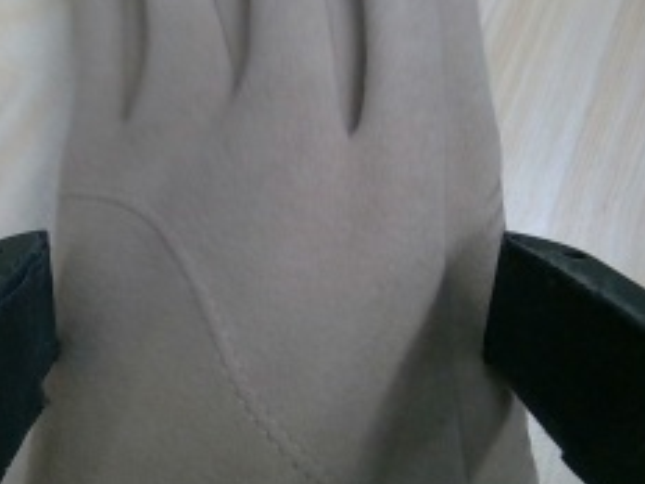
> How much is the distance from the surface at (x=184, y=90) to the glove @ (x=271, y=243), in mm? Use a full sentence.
The actual distance between the surface at (x=184, y=90) and the glove @ (x=271, y=243) is close to 42 mm.
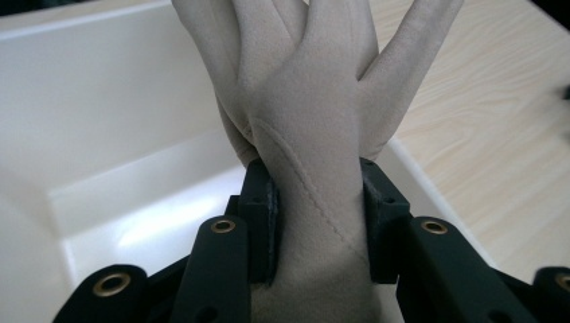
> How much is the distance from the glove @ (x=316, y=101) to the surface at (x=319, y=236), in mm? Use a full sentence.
The actual distance between the glove @ (x=316, y=101) and the surface at (x=319, y=236) is close to 39 mm.
